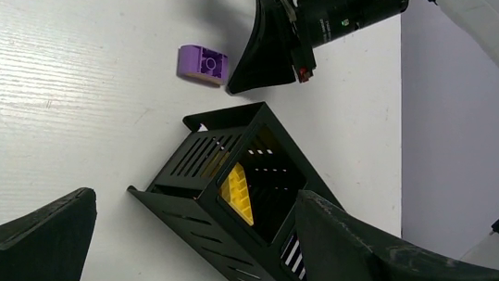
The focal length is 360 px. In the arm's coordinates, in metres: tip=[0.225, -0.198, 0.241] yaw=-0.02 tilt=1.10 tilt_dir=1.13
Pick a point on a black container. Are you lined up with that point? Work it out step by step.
Black container: at (257, 255)
Where the gripper would land if lowered straight down: (45, 188)
Error right in the picture ≈ 0.137 m
Error up in the picture ≈ -0.055 m
Picture right, in the arm's axes = (cos(yaw), sin(yaw)) = (cos(-0.02), sin(-0.02)) = (1.000, -0.020)
Picture up, in the arm's axes = (-sin(yaw), cos(yaw)) = (0.020, 1.000)
Move = error right · picture right + error up · picture up = 0.137 · (1.000, -0.020) + (-0.055) · (0.020, 1.000) = (0.136, -0.058) m
New position = tip + move = (0.225, -0.198) + (0.136, -0.058) = (0.361, -0.256) m
Length of the move = √(0.136² + (-0.058)²) = 0.148 m
Lined up (within 0.02 m)? 0.148 ≥ 0.02, so no
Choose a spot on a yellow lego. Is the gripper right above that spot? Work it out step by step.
Yellow lego: at (233, 190)
Where the gripper would land if lowered straight down: (45, 188)
Error right in the picture ≈ 0.136 m
Error up in the picture ≈ -0.001 m
Picture right, in the arm's axes = (cos(yaw), sin(yaw)) = (cos(-0.02), sin(-0.02)) = (1.000, -0.020)
Picture up, in the arm's axes = (-sin(yaw), cos(yaw)) = (0.020, 1.000)
Move = error right · picture right + error up · picture up = 0.136 · (1.000, -0.020) + (-0.001) · (0.020, 1.000) = (0.136, -0.004) m
New position = tip + move = (0.225, -0.198) + (0.136, -0.004) = (0.361, -0.202) m
Length of the move = √(0.136² + (-0.004)²) = 0.136 m
Lined up (within 0.02 m)? 0.136 ≥ 0.02, so no
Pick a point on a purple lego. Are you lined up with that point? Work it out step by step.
Purple lego: at (200, 62)
Where the gripper would land if lowered straight down: (45, 188)
Error right in the picture ≈ 0.149 m
Error up in the picture ≈ 0.137 m
Picture right, in the arm's axes = (cos(yaw), sin(yaw)) = (cos(-0.02), sin(-0.02)) = (1.000, -0.020)
Picture up, in the arm's axes = (-sin(yaw), cos(yaw)) = (0.020, 1.000)
Move = error right · picture right + error up · picture up = 0.149 · (1.000, -0.020) + 0.137 · (0.020, 1.000) = (0.152, 0.134) m
New position = tip + move = (0.225, -0.198) + (0.152, 0.134) = (0.377, -0.064) m
Length of the move = √(0.152² + 0.134²) = 0.203 m
Lined up (within 0.02 m)? 0.203 ≥ 0.02, so no
